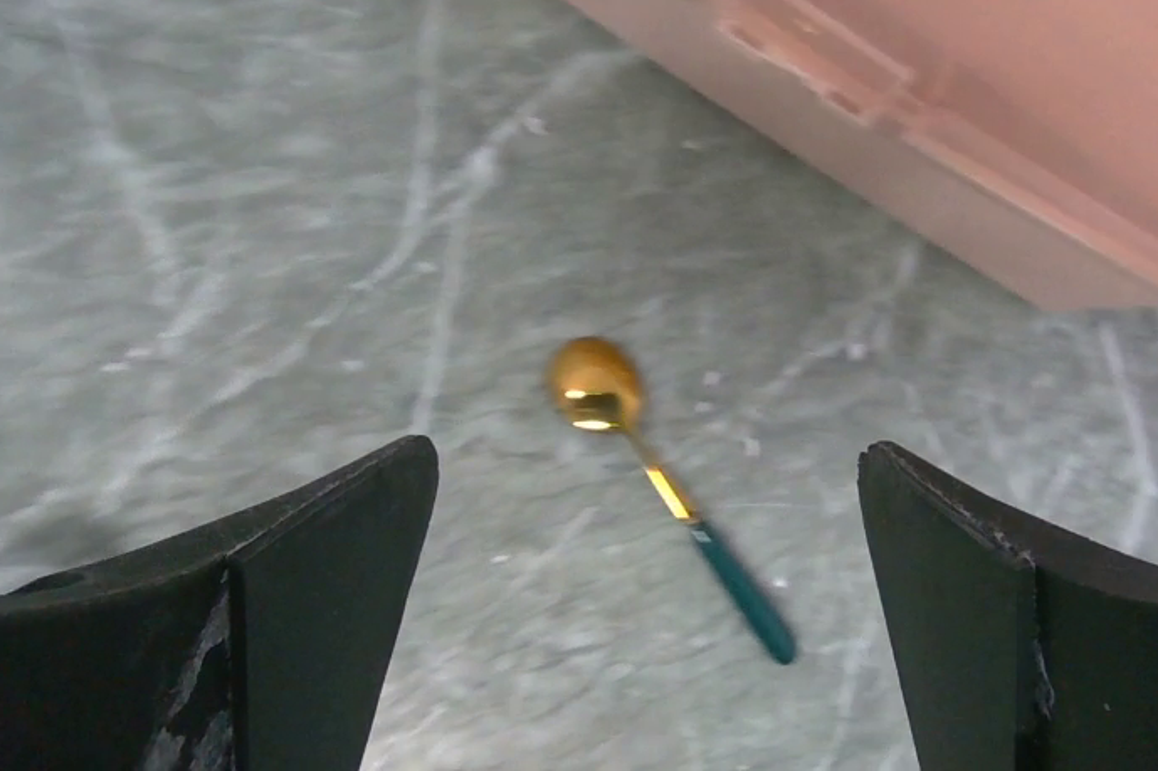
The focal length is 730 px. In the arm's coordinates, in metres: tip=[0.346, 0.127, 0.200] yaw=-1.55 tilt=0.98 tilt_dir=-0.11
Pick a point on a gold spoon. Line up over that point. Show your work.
Gold spoon: pixel (595, 383)
Where the gripper would land: (582, 446)
Offset right in the picture: about 0.005 m
Offset up in the picture: about 0.029 m
Picture right, in the arm's axes = (cos(yaw), sin(yaw)) = (cos(-1.55), sin(-1.55)) = (0.021, -1.000)
Picture up, in the arm's axes = (-sin(yaw), cos(yaw)) = (1.000, 0.021)
Move = offset right * picture right + offset up * picture up = 0.005 * (0.021, -1.000) + 0.029 * (1.000, 0.021) = (0.029, -0.004) m
Target = tip + move = (0.346, 0.127) + (0.029, -0.004) = (0.375, 0.123) m
Distance to move = sqrt(0.029^2 + (-0.004)^2) = 0.029 m
Lined up before the move (within 0.02 m)? 0.029 >= 0.02, so no
